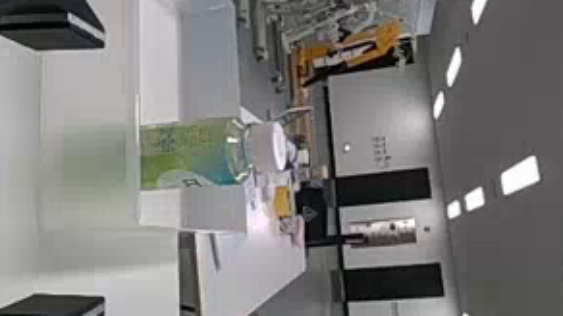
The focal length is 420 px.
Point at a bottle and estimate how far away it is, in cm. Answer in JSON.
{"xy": [207, 153], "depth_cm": 32.5}
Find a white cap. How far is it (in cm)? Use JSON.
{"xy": [268, 139], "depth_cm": 33.1}
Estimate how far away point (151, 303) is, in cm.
47.3
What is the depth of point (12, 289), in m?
0.30
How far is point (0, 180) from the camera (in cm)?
29.7
